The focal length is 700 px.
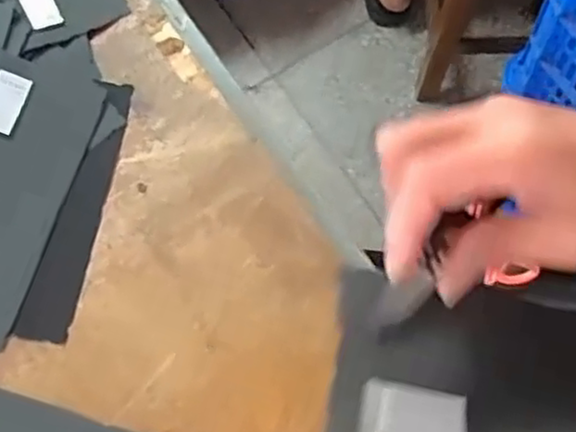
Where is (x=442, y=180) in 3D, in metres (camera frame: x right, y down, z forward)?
(0.054, -0.013, 0.242)

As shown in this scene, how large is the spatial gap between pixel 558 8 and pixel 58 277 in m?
0.601

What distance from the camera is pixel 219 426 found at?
371 mm

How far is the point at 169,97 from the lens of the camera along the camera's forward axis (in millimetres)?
441

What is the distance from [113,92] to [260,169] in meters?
0.112

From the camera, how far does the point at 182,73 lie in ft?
1.466

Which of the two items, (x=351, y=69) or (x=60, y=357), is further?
(x=351, y=69)

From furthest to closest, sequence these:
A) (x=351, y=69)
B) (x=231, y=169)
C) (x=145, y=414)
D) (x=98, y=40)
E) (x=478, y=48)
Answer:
(x=351, y=69) → (x=478, y=48) → (x=98, y=40) → (x=231, y=169) → (x=145, y=414)

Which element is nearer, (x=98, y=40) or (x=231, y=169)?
(x=231, y=169)

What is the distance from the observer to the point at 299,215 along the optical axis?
0.403m

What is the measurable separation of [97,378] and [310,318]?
11.8 centimetres

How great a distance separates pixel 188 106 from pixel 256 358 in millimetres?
162

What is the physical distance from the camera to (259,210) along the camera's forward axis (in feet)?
1.318

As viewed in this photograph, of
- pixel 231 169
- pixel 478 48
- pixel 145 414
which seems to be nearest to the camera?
pixel 145 414

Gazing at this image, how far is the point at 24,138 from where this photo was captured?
41.7cm

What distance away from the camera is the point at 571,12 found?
0.733 meters

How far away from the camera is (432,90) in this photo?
129.5 centimetres

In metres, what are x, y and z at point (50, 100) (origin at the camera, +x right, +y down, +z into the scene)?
(-0.147, -0.072, 0.427)

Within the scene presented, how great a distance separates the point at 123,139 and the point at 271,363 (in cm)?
16.6

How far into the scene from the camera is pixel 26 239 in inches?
16.03

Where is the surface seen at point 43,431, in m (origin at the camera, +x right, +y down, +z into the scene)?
(-0.127, 0.111, 0.376)

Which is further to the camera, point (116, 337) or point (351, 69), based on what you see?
point (351, 69)

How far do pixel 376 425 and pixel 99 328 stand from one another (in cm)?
19.9
